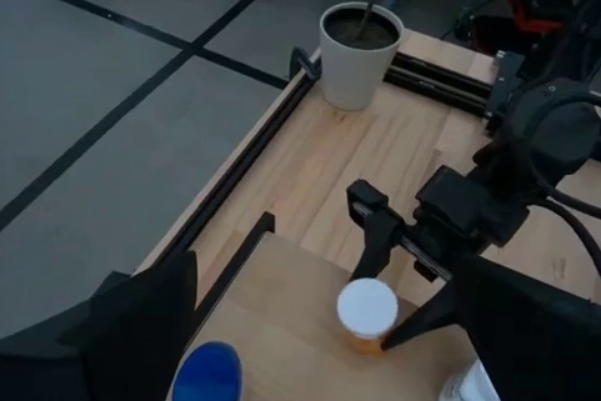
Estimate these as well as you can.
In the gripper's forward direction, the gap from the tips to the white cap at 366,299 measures 16.8 cm.
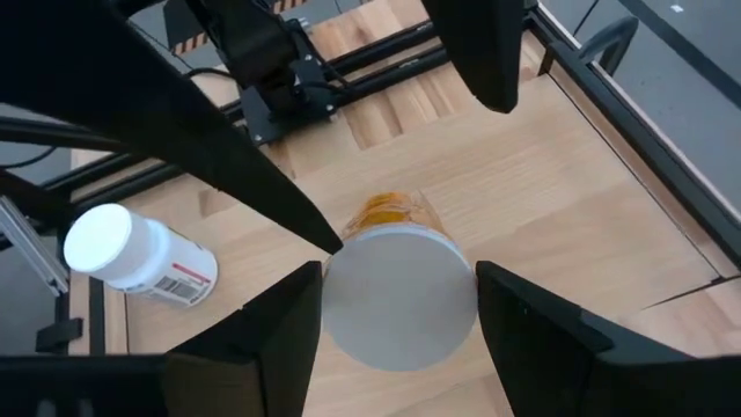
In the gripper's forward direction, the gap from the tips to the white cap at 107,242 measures 10.1 cm.
